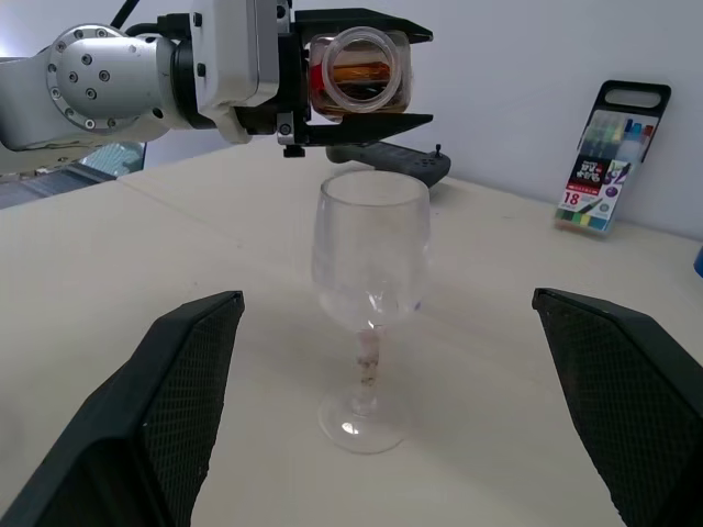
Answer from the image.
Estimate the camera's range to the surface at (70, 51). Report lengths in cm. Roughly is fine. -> approximately 24 cm
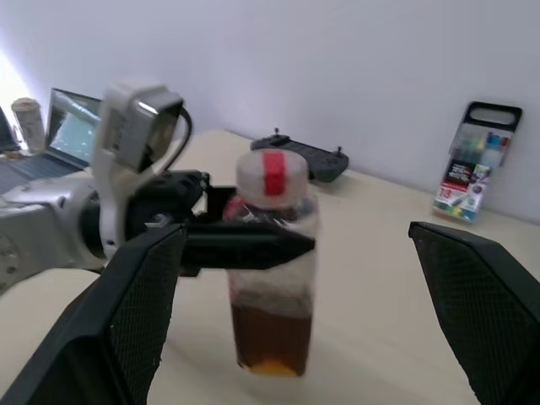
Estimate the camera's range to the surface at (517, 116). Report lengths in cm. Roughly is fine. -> approximately 55 cm
